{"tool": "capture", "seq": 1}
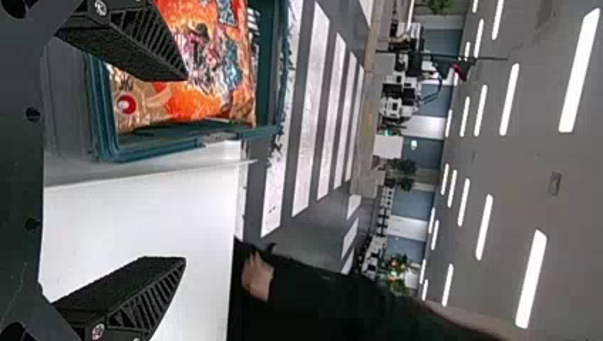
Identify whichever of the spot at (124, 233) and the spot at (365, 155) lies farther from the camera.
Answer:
The spot at (365, 155).
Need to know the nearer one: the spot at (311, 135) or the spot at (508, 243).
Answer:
The spot at (311, 135).
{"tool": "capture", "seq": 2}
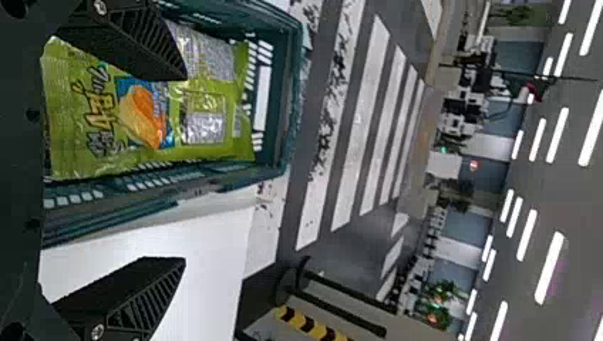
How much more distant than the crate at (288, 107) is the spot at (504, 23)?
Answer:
About 1144 centimetres.
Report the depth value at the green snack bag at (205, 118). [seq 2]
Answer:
About 35 centimetres.
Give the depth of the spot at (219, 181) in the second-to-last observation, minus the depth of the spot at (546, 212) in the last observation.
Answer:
-543 centimetres.
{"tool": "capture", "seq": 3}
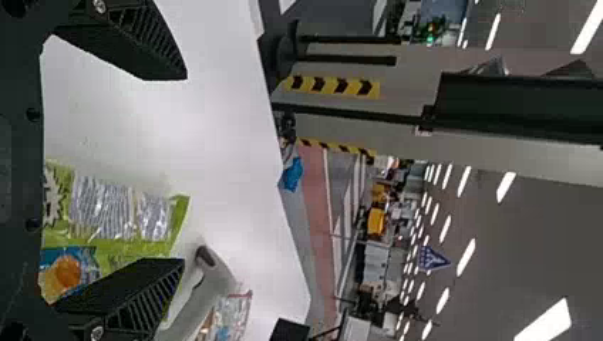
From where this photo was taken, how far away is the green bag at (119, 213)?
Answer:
About 34 centimetres.
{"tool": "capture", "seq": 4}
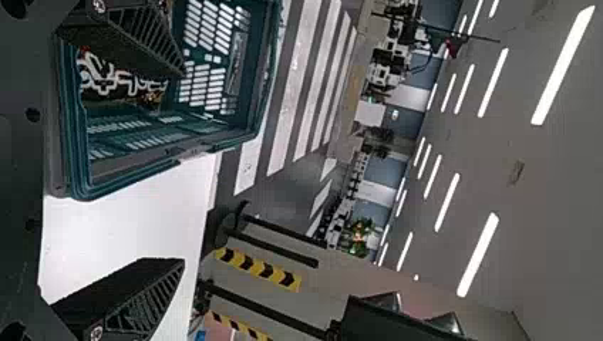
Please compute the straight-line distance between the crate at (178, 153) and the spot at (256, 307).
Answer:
About 167 centimetres.
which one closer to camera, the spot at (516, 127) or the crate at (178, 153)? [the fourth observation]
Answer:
The crate at (178, 153).
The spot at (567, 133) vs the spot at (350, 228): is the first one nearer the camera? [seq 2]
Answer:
No.
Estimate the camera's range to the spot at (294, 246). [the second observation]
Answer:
About 265 centimetres.
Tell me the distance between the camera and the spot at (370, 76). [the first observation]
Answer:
About 644 centimetres.
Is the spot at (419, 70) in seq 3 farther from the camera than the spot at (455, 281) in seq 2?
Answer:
No.
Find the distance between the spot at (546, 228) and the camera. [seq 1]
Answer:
About 344 centimetres.
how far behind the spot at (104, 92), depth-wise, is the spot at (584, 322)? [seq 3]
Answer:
About 243 centimetres.
